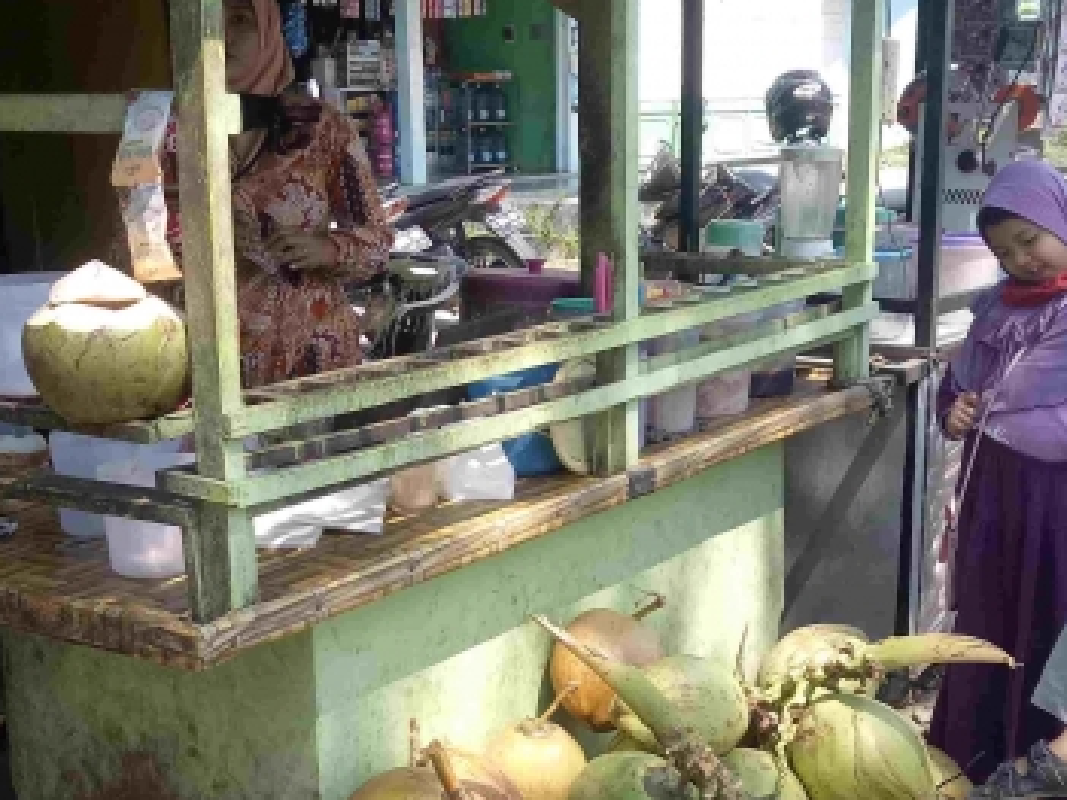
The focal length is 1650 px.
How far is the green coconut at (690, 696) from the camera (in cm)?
311.7
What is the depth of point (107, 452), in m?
2.865
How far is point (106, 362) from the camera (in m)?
2.346
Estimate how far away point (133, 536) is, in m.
2.718
